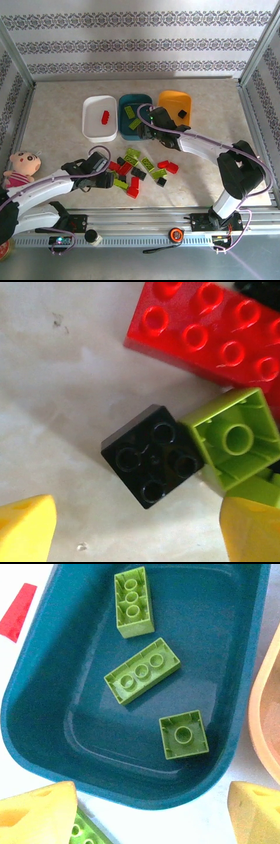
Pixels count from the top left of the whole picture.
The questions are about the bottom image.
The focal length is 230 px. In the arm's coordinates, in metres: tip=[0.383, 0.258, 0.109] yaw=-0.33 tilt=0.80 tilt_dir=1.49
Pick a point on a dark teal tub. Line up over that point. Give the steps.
Dark teal tub: pixel (34, 709)
Spot straight below the gripper: (170, 789)
Error right in the image: about -0.112 m
Error up in the image: about 0.061 m
Image right, in the arm's axes = (cos(yaw), sin(yaw)) = (cos(-0.33), sin(-0.33)) = (0.946, -0.324)
Image up, in the arm's axes = (-sin(yaw), cos(yaw)) = (0.324, 0.946)
Move = error right * image right + error up * image up = -0.112 * (0.946, -0.324) + 0.061 * (0.324, 0.946) = (-0.086, 0.094) m
Goal = tip + move = (0.383, 0.258) + (-0.086, 0.094) = (0.297, 0.352) m
Distance to move = sqrt((-0.086)^2 + 0.094^2) = 0.127 m
Lined up before moving (within 0.02 m)? 0.127 >= 0.02, so no
